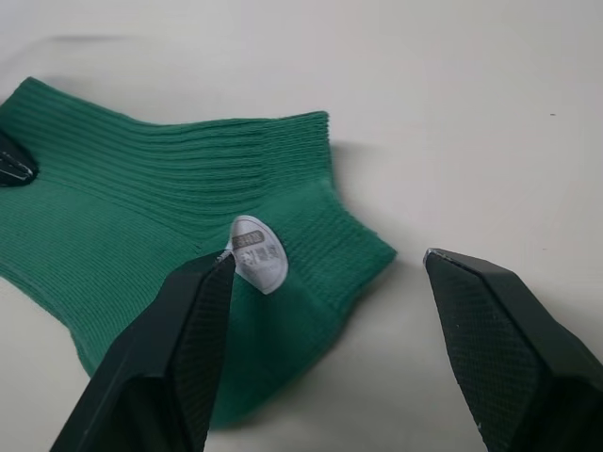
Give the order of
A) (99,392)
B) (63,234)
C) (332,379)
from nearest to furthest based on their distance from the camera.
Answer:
(99,392), (332,379), (63,234)

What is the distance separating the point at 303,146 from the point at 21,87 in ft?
0.45

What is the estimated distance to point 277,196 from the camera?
0.12 metres

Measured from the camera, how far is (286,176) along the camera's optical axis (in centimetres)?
11.8

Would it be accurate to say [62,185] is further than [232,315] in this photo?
Yes

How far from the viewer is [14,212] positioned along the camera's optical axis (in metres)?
0.14

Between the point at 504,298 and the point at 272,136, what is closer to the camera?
the point at 504,298

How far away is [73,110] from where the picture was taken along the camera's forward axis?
0.512 feet

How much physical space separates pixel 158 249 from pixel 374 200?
7.2 cm

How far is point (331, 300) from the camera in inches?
3.87

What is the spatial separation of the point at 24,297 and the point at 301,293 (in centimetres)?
10.3

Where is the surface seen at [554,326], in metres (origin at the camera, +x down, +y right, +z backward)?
(0.018, 0.043, -0.063)

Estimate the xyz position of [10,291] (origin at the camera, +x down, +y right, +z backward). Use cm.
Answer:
(2.5, -10.6, -13.3)

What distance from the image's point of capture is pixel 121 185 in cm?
13.9

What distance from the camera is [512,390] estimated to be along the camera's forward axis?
0.208 feet

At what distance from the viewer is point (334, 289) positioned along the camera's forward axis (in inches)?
3.90

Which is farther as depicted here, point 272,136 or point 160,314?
point 272,136

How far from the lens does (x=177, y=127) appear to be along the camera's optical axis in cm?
13.5

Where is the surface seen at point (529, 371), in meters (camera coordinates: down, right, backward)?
(0.024, 0.037, -0.059)

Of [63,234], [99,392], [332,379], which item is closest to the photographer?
[99,392]

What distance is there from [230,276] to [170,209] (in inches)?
2.00

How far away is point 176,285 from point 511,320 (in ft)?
0.20

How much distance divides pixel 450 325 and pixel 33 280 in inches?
5.15
